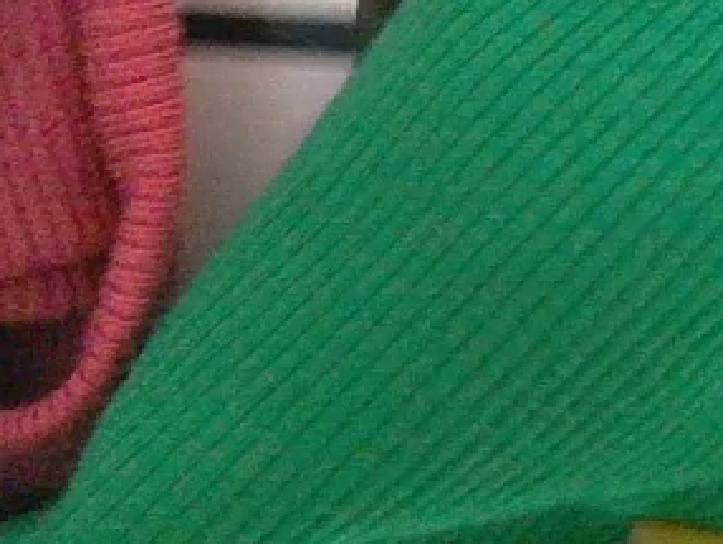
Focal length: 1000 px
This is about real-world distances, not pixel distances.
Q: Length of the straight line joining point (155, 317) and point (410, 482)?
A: roughly 25 mm
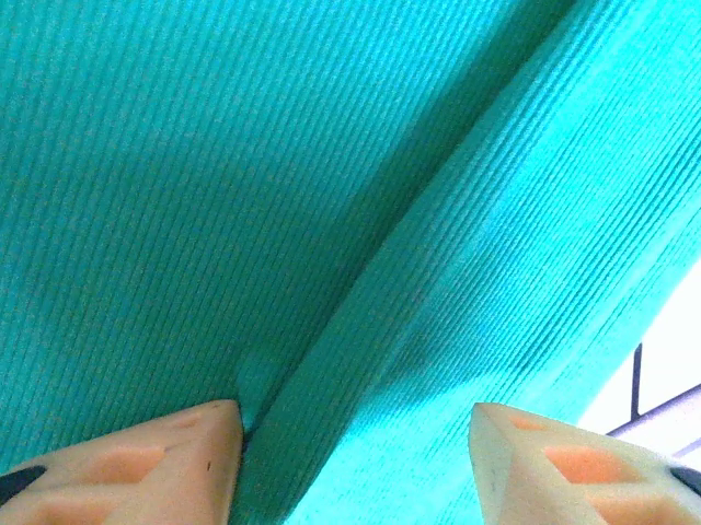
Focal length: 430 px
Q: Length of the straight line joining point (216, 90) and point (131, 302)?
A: roughly 40 mm
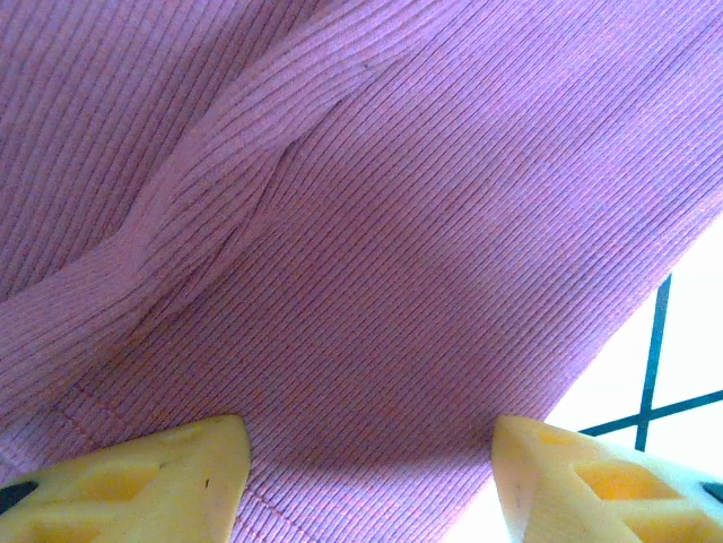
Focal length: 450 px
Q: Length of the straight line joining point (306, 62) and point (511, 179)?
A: roughly 44 mm
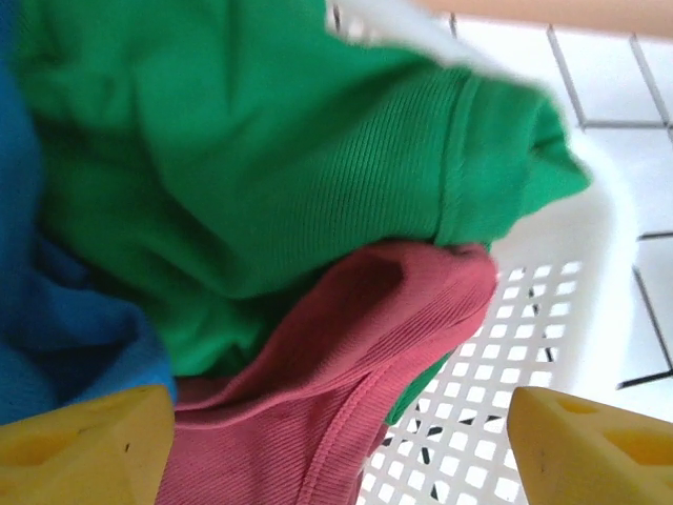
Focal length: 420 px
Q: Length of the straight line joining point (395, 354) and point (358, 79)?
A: roughly 95 mm
